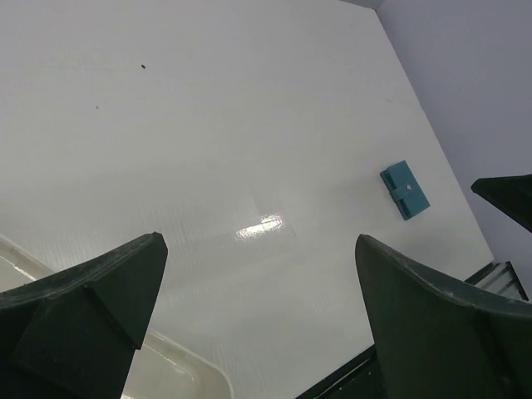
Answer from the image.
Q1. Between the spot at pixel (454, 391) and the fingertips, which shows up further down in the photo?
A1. the spot at pixel (454, 391)

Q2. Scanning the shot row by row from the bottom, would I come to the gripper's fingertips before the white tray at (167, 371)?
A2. no

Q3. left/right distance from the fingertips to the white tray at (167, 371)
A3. 9.7 cm left

